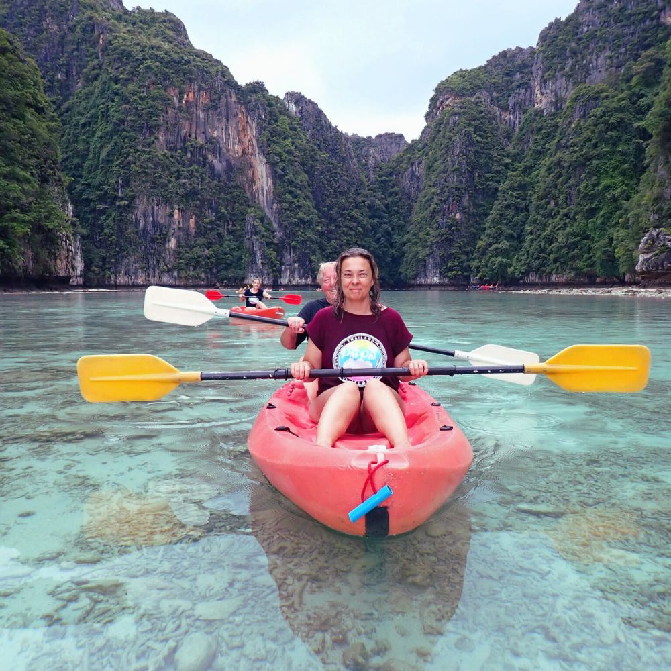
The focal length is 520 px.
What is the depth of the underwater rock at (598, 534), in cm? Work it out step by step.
Edges: (559, 552), (635, 516)
Real size ≈ 33.9 cm
Size in pixels = √((635 - 559)² + (552 - 516)²) = 84 px
Distance from the camera = focal length × real size / size in pixels = 520 × 33.9 / 84 = 209.9 cm
